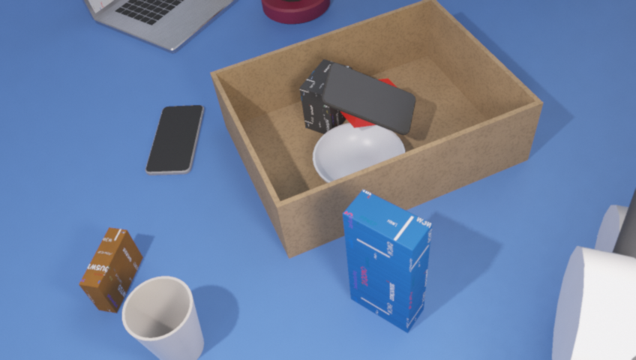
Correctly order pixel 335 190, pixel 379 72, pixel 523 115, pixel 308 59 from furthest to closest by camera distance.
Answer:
1. pixel 379 72
2. pixel 308 59
3. pixel 523 115
4. pixel 335 190

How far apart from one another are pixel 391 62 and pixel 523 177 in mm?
324

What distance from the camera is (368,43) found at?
101.6 centimetres

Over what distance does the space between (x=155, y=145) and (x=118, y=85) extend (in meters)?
0.205

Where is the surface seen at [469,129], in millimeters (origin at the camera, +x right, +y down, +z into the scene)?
(205, -69, 807)

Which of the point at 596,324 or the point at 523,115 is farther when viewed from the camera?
the point at 523,115

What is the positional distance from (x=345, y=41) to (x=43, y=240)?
572 mm

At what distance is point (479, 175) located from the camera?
89.2 cm

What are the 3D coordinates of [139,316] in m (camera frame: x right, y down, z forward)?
(-0.217, 0.165, 0.719)

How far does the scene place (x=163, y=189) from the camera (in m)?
0.947

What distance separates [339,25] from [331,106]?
1.256 feet

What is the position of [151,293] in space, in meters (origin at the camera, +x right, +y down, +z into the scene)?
(-0.204, 0.139, 0.724)

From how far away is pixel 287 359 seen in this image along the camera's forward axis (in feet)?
2.447

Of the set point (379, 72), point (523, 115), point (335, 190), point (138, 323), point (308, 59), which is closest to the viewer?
point (138, 323)

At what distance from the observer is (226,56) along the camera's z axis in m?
1.152

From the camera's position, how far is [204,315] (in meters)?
0.796

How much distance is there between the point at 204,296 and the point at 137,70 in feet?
1.756

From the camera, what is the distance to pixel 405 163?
2.606 feet

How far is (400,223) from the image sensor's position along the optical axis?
2.064 feet

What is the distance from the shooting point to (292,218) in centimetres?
77.9

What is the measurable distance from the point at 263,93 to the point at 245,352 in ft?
1.438
